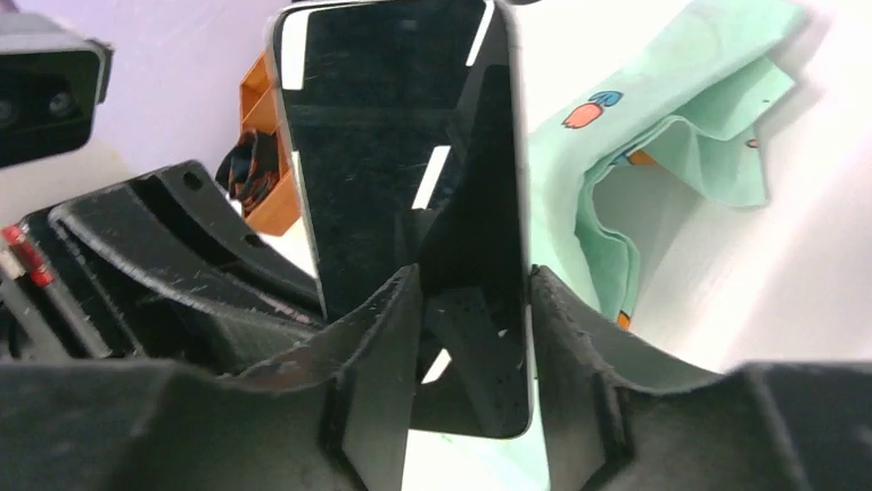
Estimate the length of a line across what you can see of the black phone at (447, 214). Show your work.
Actual size ≈ 6.7 cm
Endpoints: (307, 228), (526, 207)
Size in pixels = √((526 − 307)² + (228 − 207)²) = 220 px
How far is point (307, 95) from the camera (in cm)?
13.6
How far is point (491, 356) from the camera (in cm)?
15.8
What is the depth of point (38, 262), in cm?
14.6
